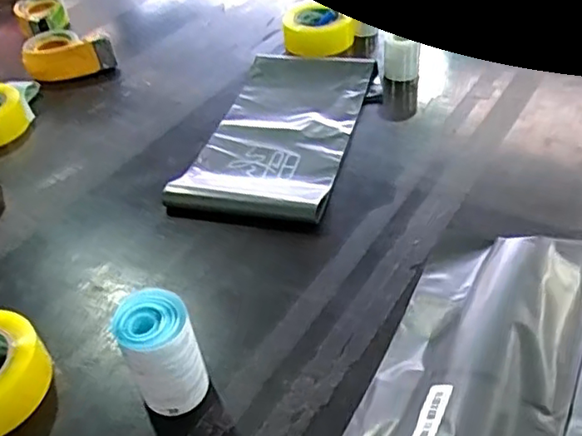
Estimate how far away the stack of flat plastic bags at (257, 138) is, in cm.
89.5
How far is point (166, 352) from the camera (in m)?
0.523
